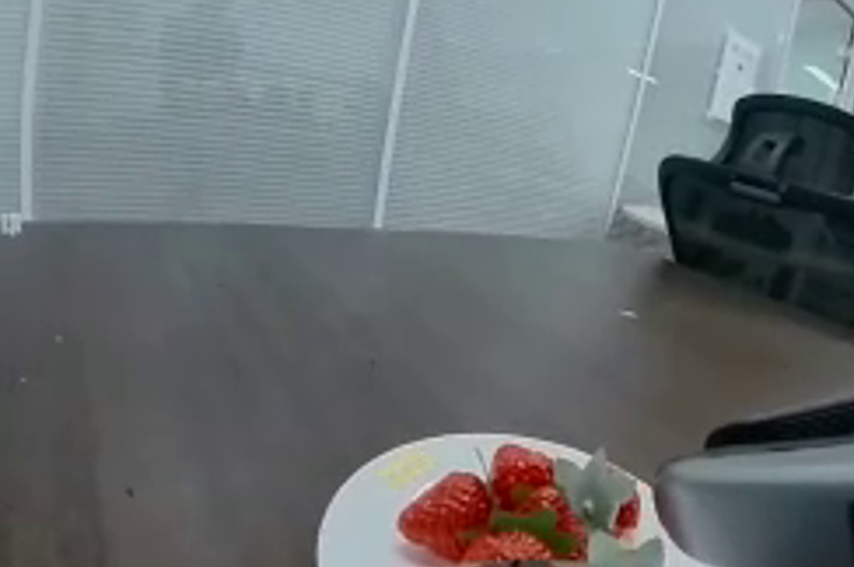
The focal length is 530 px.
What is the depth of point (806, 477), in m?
0.10
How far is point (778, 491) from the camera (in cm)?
10.1
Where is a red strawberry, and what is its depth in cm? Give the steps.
Location: (442, 512)
Endpoints: (422, 547), (474, 477)
Size in the image = sqrt((474 - 422)^2 + (547 - 477)^2) = 87 px
Actual size ≈ 3.1 cm
Distance = focal length * actual size / size in the image = 530 * 3.1 / 87 = 18.9 cm
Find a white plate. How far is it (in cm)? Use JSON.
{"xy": [355, 551], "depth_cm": 17.4}
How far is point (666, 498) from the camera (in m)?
0.13
